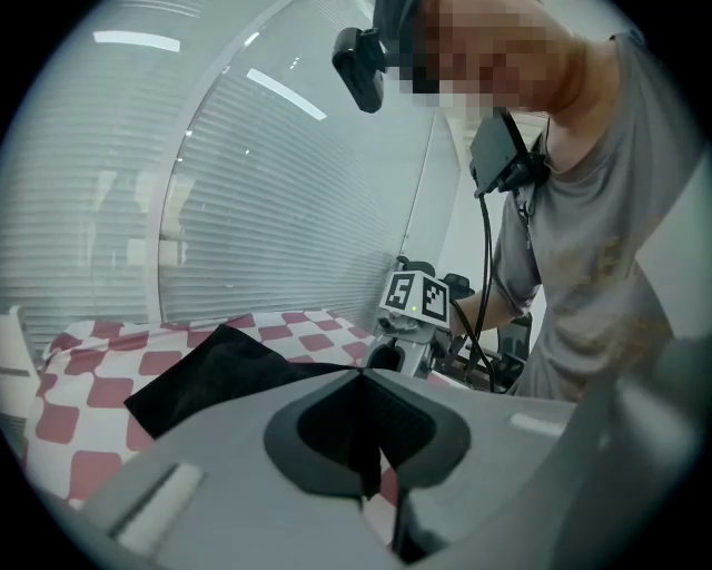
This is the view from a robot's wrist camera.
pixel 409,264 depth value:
38.0 inches
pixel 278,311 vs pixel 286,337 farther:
Pixel 278,311
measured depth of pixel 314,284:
24.9 inches
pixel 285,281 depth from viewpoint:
20.9 inches
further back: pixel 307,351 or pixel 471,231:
Pixel 471,231
